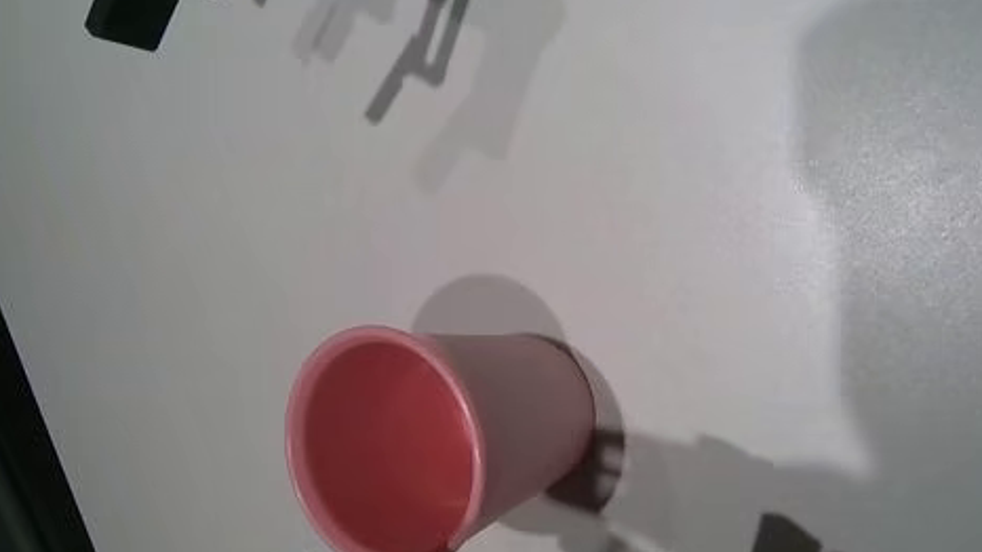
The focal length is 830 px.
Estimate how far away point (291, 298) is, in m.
0.354
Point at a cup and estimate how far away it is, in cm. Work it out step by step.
Pixel: (420, 435)
Endpoints: (287, 446), (575, 462)
Size in the image = √((575 - 287)² + (462 - 446)²) = 288 px
Actual size ≈ 9.1 cm
Distance from the camera = focal length × actual size / size in the image = 830 × 9.1 / 288 = 26.2 cm
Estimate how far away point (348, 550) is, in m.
0.230
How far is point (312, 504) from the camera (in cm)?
23.9
